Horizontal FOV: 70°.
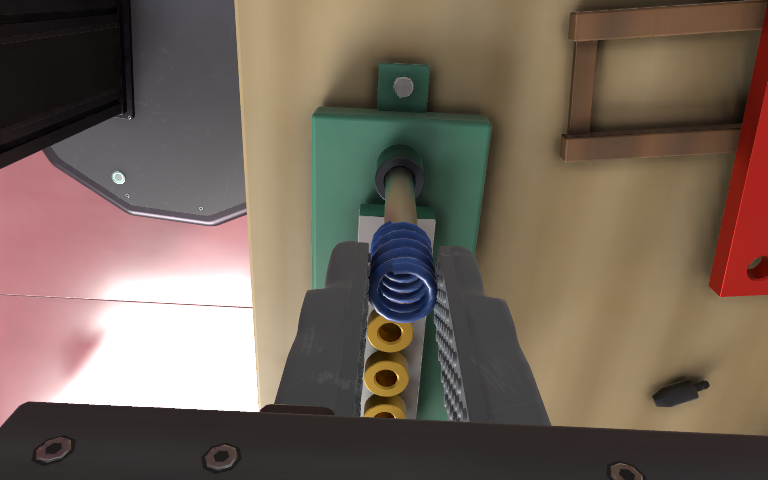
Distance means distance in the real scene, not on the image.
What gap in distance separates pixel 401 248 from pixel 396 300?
0.019 metres

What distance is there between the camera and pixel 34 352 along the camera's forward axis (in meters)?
1.319

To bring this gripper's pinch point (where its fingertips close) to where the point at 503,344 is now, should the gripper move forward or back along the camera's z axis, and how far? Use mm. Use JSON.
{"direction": "back", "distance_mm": 49}

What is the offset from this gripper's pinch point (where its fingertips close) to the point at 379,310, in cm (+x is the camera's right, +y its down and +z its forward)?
(-0.7, 1.0, -1.0)

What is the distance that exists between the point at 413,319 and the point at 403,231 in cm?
2.8

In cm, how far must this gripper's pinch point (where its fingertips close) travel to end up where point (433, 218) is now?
9.5

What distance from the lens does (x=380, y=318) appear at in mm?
265

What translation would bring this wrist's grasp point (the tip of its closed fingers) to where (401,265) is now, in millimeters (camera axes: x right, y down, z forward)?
(-1, -3, -18)

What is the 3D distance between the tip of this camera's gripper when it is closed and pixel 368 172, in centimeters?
10.8

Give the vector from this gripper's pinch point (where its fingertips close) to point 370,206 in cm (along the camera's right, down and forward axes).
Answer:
(-1.2, -2.6, 10.1)

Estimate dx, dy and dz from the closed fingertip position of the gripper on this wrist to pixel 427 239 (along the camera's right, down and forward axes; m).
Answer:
(0.009, -0.010, 0.010)

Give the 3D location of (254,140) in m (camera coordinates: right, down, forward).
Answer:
(-0.065, -0.050, 0.276)

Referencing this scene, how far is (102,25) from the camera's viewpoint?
70.1cm

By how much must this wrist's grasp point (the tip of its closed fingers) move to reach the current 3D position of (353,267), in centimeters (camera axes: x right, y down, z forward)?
(-1.3, -0.3, -2.1)

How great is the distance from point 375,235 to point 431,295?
34mm

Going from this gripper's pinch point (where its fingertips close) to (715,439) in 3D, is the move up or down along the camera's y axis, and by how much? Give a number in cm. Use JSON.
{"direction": "down", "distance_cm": 1.7}

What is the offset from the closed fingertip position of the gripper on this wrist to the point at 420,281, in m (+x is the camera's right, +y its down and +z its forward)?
(0.006, 0.003, 0.004)

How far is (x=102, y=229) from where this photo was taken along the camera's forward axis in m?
1.179

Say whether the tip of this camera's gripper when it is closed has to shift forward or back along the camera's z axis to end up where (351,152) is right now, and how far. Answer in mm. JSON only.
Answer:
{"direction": "forward", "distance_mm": 94}

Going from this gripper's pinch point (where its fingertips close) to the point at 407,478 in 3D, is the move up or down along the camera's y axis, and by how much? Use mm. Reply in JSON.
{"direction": "down", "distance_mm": 19}
